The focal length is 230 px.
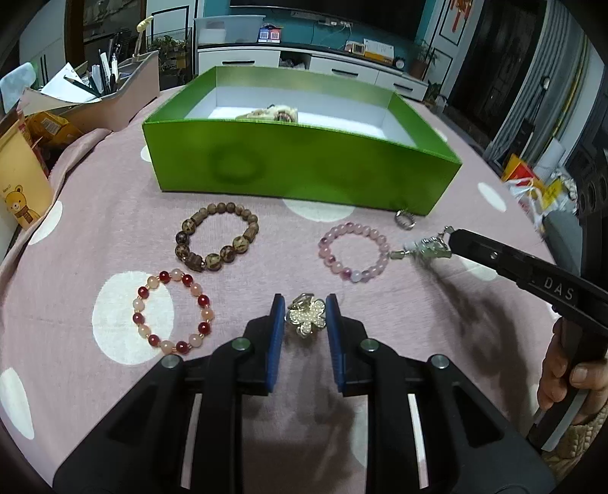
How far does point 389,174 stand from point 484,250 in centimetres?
9.9

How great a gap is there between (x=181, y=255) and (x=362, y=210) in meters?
0.160

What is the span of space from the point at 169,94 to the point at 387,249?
0.472m

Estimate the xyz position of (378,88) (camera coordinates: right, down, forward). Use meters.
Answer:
(0.112, -0.230, 0.285)

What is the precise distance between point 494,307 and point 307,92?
365 millimetres

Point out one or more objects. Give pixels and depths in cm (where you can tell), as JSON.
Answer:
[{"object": "pen holder", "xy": [110, 87]}, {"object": "yellow bear carton", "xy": [19, 182]}, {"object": "silver ring", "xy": [406, 219]}, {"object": "brown bead bracelet", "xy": [217, 241]}, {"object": "pink bracelet", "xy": [355, 253]}, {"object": "green box", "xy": [304, 163], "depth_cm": 17.5}]

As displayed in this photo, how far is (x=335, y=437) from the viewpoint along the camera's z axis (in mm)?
100

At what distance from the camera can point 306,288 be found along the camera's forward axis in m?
0.157

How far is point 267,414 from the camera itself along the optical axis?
104mm

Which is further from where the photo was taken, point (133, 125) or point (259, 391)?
point (133, 125)

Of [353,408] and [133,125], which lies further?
[133,125]

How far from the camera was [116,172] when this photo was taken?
195mm

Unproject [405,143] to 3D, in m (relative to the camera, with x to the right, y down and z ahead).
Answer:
(0.133, -0.128, 0.268)

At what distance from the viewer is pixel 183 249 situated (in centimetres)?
14.9

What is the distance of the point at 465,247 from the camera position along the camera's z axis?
0.140m

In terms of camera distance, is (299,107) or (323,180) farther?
(299,107)

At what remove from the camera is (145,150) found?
22.3 cm

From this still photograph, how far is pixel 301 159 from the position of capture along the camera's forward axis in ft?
0.559
